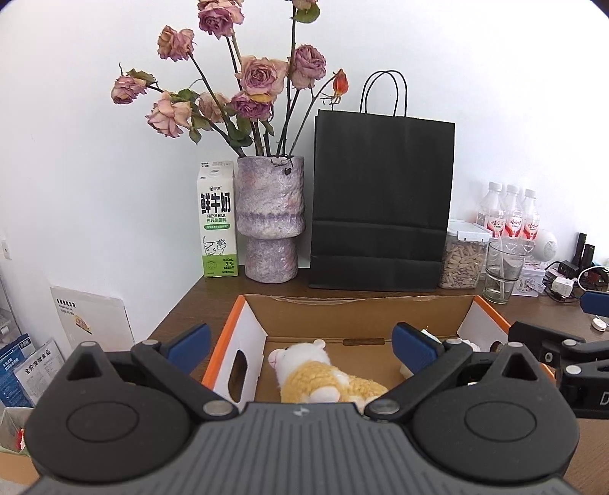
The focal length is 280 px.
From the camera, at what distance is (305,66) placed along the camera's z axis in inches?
14.18

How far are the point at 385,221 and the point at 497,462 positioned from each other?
0.495 m

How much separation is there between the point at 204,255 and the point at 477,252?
563mm

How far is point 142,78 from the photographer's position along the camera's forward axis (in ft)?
1.249

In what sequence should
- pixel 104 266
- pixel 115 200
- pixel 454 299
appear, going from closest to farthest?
pixel 454 299, pixel 115 200, pixel 104 266

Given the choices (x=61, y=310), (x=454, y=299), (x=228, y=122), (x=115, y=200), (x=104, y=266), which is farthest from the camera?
(x=61, y=310)

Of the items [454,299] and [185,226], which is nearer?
[454,299]

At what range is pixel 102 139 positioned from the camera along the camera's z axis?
0.596m

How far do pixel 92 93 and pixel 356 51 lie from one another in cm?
71.9

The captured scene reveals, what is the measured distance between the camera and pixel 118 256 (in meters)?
0.709

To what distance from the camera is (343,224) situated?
1.681 ft

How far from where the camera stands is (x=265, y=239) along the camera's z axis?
1.751 ft

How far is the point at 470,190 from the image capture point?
570 mm

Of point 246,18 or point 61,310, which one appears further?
point 61,310

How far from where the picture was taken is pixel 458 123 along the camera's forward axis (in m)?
0.521

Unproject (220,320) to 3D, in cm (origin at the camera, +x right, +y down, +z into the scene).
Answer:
(-13.1, 10.5, 43.6)

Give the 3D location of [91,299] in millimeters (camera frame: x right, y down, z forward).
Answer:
(-724, 153, 772)

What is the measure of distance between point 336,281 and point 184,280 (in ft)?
1.357

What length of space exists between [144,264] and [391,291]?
639 mm

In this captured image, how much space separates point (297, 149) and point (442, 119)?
1.093 ft

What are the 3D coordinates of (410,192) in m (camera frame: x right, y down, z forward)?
(0.196, -0.113, 0.482)

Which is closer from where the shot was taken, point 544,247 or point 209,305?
point 209,305

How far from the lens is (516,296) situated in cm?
49.5
